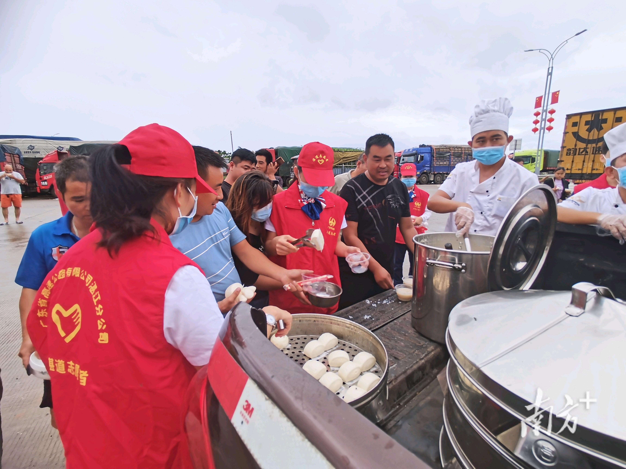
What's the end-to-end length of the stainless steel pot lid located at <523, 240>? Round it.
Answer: about 34 cm
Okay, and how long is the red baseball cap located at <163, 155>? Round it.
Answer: about 27 cm
